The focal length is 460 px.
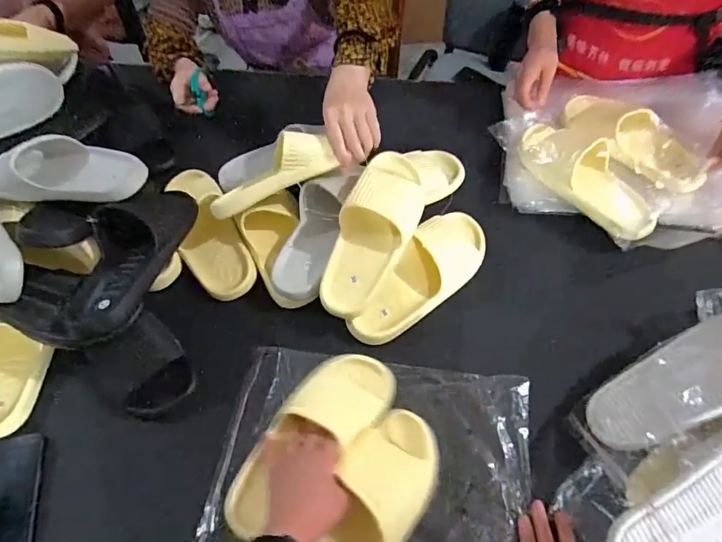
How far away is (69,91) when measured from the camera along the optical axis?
0.847 metres

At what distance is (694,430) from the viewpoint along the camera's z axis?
47.1 cm

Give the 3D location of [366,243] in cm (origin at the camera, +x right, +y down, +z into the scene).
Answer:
(0.8, -3.9, 65.3)

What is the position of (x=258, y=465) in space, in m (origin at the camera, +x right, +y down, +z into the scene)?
(-0.120, 0.229, 0.546)

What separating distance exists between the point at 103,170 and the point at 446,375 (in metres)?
0.557

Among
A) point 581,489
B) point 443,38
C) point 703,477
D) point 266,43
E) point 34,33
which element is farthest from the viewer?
point 443,38

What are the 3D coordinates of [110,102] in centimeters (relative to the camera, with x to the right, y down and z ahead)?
(-46.4, -31.2, 86.4)

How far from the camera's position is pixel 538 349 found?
65.8 cm

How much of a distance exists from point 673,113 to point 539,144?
1.030ft

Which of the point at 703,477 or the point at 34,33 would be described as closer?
the point at 703,477

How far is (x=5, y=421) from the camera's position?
624 mm

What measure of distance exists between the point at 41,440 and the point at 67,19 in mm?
1060

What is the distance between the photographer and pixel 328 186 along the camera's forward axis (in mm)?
699

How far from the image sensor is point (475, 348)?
0.688 meters

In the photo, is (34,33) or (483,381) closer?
(483,381)

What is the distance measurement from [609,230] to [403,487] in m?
0.474

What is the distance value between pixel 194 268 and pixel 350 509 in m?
0.427

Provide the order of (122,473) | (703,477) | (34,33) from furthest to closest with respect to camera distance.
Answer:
(34,33) → (122,473) → (703,477)

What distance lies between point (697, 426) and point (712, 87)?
26.85 inches

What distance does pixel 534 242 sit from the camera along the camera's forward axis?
72.9 cm

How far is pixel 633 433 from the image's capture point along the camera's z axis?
1.676ft

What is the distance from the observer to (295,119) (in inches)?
42.07
